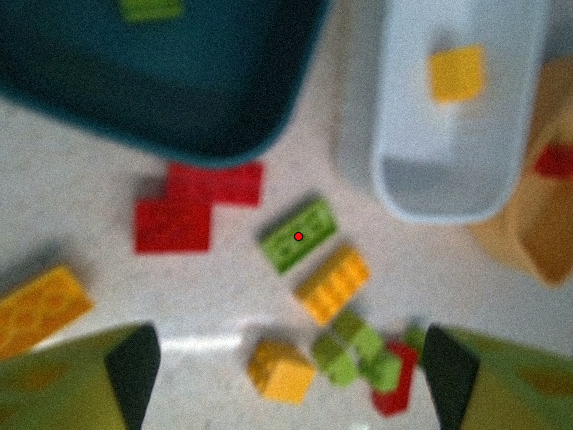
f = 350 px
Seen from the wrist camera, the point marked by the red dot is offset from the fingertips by 0.5 cm to the right.
